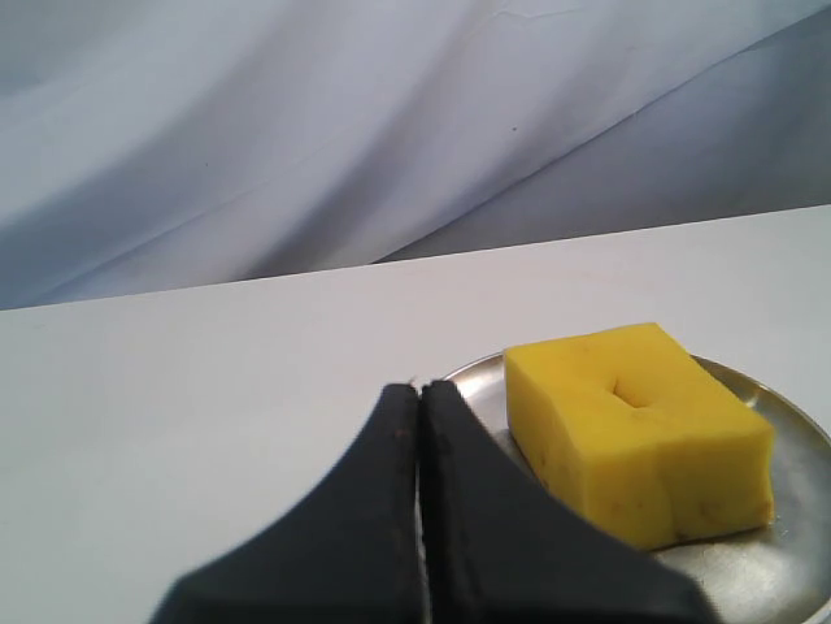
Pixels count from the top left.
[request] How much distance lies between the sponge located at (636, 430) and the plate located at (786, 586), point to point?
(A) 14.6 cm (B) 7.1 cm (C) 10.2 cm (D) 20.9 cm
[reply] B
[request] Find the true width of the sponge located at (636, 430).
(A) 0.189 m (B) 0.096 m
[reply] B
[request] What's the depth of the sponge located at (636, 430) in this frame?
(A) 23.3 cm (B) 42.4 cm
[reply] A
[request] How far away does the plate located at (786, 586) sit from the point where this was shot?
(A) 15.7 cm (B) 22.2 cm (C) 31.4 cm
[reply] B
